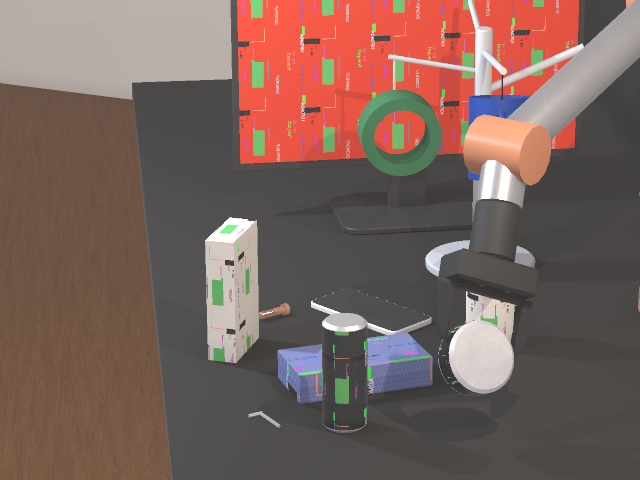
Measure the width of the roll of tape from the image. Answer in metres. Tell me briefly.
About 0.11 metres.

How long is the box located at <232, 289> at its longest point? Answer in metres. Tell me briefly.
Roughly 0.18 metres at its longest.

